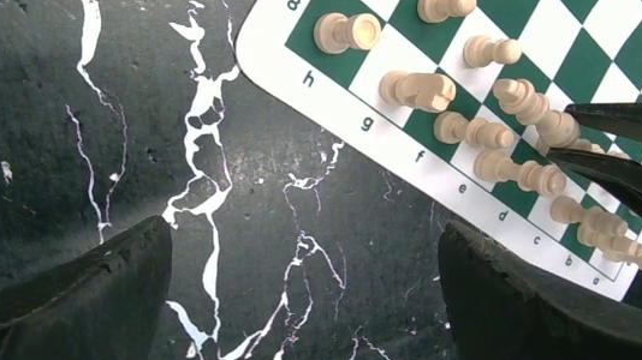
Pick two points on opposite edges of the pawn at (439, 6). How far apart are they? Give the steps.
True span ≈ 2.7 cm
Edges: (417, 6), (475, 6)
Span in the image = 475 − 417 = 58 px
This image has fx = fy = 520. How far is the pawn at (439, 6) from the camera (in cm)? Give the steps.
Depth = focal length × true span ÷ span in the image = 520 × 2.7 ÷ 58 = 24.2 cm
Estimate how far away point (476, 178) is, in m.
0.28
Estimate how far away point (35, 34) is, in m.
0.18
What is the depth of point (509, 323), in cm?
9.6
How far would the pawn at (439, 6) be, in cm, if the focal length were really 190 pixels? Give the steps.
Depth = focal length × true span ÷ span in the image = 190 × 2.7 ÷ 58 = 8.8 cm
